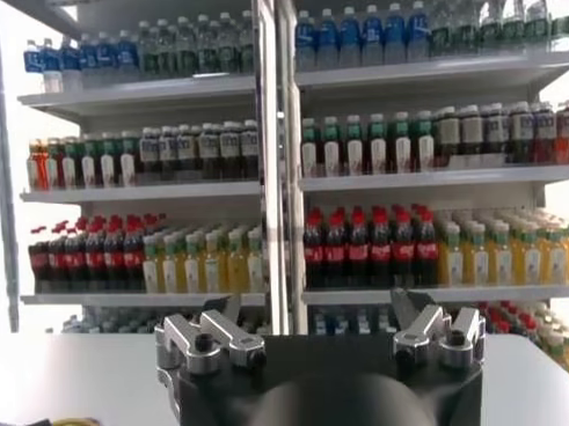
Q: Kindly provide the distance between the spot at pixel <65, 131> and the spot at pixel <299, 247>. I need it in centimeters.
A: About 139.0 cm apart.
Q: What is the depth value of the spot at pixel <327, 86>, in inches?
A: Roughly 48.5 in.
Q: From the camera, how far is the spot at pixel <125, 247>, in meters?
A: The spot at pixel <125, 247> sits about 1.321 m away.
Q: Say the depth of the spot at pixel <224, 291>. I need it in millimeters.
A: It's roughly 1270 mm from the lens.
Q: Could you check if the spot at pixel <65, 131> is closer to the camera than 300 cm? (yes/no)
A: yes
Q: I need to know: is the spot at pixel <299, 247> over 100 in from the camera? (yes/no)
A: no
